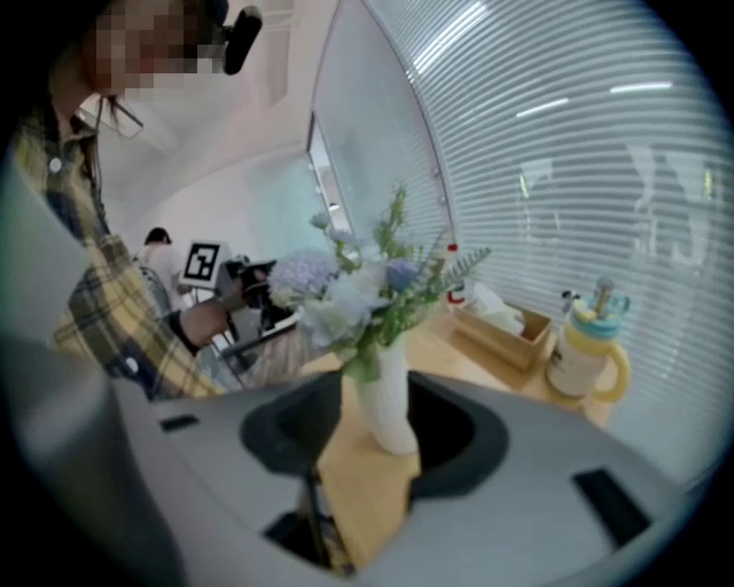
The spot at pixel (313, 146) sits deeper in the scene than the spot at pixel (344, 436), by 1.48 metres.
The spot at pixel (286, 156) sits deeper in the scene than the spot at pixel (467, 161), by 1.42 metres.
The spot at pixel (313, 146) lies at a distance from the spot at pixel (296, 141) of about 0.33 metres.
